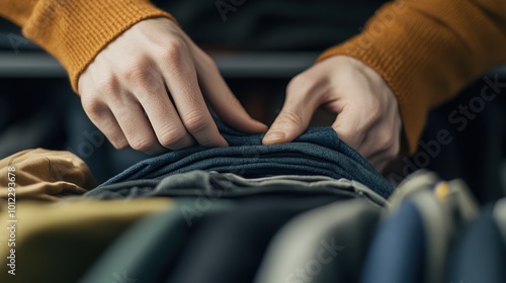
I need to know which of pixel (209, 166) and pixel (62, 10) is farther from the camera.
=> Pixel (62, 10).
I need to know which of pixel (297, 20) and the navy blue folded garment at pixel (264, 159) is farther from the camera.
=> Pixel (297, 20).
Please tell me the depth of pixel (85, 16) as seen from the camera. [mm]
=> 903mm.
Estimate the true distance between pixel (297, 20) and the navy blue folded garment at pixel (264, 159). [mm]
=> 399mm.
